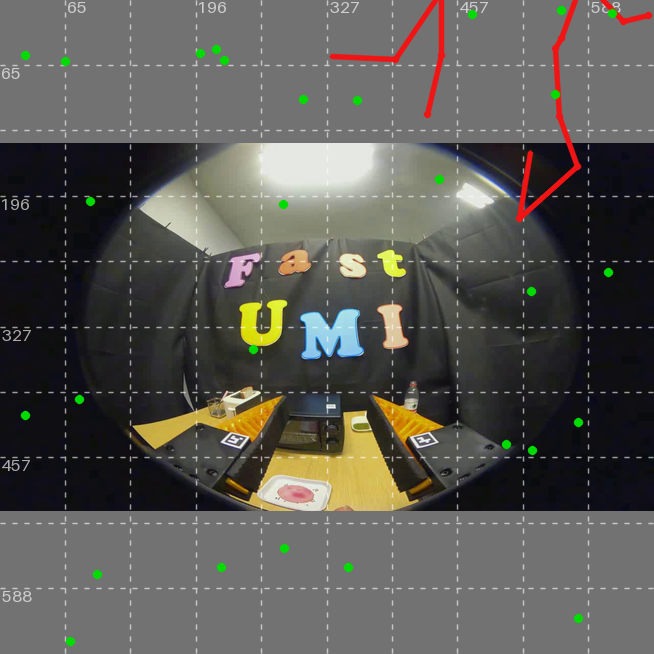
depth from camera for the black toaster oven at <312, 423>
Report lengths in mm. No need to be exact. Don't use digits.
three hundred fifty-nine millimetres

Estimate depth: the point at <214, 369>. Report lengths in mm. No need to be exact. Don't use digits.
eight hundred twenty-four millimetres

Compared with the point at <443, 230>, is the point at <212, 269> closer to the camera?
no

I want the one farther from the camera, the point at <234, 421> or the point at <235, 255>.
the point at <235, 255>

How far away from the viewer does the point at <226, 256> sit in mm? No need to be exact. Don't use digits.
one thousand thirteen millimetres

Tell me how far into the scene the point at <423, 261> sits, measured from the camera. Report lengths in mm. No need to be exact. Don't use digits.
nine hundred ninety-two millimetres

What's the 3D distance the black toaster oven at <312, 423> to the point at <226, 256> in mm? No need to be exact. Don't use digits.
one thousand four hundred thirty-five millimetres

